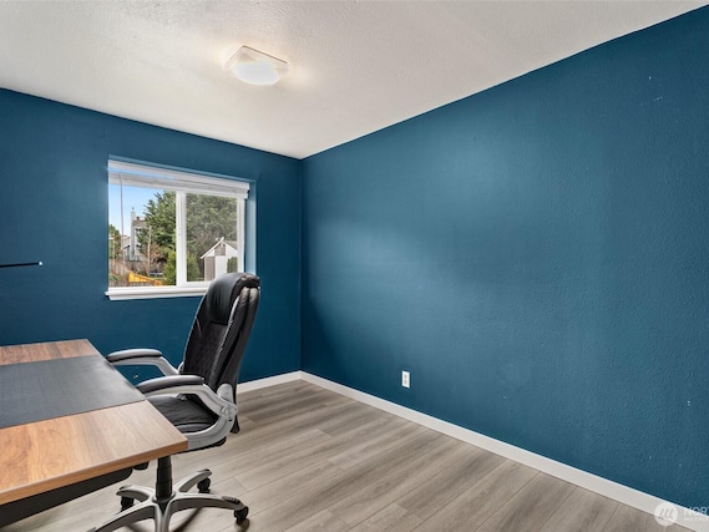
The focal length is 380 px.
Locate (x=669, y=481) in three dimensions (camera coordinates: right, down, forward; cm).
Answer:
(150, 102, 173)

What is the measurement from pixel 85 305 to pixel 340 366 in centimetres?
208

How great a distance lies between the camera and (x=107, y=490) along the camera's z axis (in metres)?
2.08

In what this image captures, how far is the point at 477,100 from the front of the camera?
2.51 metres

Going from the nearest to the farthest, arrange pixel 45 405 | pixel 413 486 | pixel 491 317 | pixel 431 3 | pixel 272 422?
1. pixel 45 405
2. pixel 431 3
3. pixel 413 486
4. pixel 491 317
5. pixel 272 422

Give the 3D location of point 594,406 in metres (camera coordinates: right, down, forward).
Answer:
(1.29, 0.76, 1.98)

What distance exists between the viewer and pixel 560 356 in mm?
2116

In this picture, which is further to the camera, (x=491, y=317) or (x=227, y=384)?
(x=491, y=317)

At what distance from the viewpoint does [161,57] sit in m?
2.12

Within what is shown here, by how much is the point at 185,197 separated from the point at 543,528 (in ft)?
11.3

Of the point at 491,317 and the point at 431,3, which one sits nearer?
the point at 431,3

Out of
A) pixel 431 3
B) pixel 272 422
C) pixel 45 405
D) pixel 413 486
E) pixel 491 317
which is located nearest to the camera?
pixel 45 405

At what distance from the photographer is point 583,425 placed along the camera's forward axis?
2.01 metres

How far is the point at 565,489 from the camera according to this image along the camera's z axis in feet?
6.56

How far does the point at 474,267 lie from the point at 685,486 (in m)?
1.50

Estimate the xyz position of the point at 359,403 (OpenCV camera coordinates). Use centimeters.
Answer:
(5, 120, 333)

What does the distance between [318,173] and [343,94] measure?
1360mm

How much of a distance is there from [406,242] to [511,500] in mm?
1806

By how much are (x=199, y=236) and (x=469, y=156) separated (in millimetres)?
2454

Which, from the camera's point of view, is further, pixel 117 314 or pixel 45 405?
pixel 117 314

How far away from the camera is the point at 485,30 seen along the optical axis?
6.02ft

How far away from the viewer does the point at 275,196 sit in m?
3.86

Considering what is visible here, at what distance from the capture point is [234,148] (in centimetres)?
360
